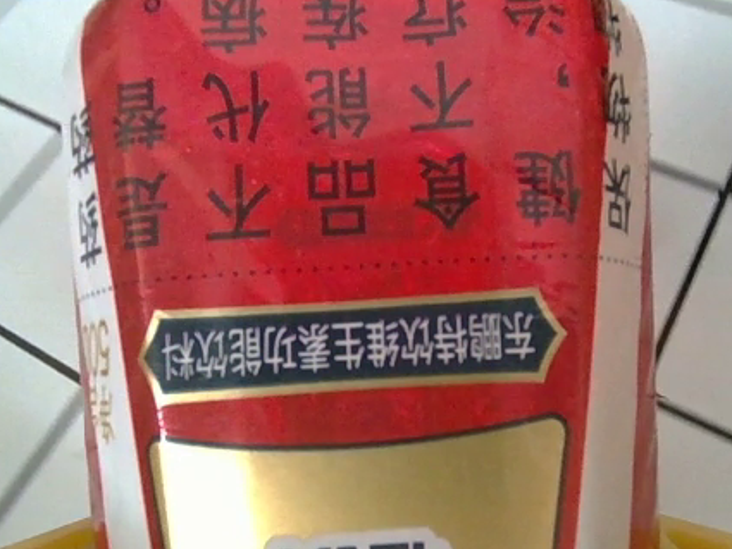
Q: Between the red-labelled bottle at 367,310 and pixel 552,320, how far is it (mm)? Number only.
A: 16
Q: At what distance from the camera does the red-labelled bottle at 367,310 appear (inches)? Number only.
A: 2.4
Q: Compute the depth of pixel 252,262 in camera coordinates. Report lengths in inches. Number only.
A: 2.4
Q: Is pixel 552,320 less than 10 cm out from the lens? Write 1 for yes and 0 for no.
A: 1
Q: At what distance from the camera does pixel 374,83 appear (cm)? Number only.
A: 6.2
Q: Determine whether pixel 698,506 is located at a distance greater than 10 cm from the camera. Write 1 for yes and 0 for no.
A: 1
